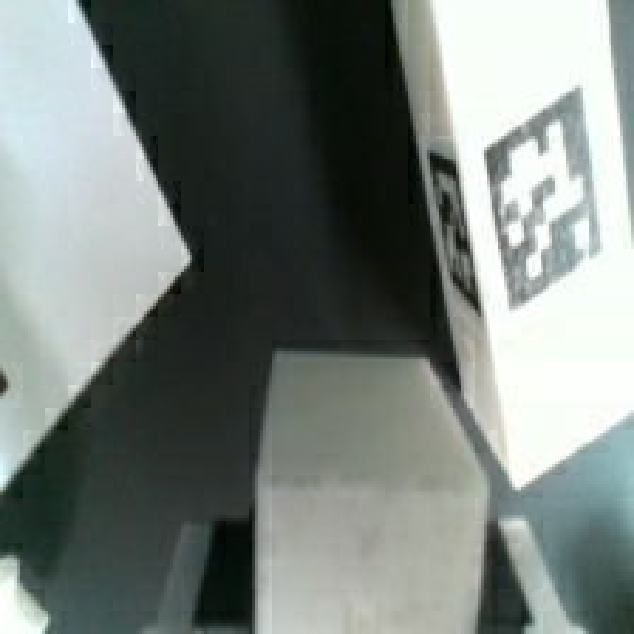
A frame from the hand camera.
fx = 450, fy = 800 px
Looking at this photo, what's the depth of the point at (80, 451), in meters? 0.120 m
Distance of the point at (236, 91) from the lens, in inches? 4.3 in
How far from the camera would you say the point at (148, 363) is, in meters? 0.118 m
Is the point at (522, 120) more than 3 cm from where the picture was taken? Yes
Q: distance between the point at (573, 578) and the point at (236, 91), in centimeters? 12.7 cm
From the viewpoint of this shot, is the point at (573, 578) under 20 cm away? Yes
